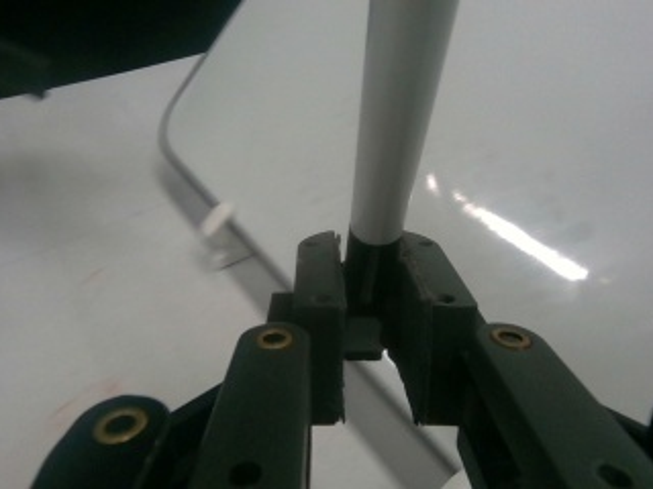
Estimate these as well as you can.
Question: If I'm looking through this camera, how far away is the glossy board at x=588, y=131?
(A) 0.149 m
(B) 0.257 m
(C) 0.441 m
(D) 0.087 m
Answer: A

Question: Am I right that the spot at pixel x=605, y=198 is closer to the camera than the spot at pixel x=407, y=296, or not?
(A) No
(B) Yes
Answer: A

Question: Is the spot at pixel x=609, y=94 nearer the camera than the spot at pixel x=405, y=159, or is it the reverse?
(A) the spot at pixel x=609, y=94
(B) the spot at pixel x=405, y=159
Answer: B

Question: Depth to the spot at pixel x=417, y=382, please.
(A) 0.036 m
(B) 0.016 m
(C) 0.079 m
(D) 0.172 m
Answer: C

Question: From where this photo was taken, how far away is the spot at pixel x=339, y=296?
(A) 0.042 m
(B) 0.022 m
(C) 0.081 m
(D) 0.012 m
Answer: C

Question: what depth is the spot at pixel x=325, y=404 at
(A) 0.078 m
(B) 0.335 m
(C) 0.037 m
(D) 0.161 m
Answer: A

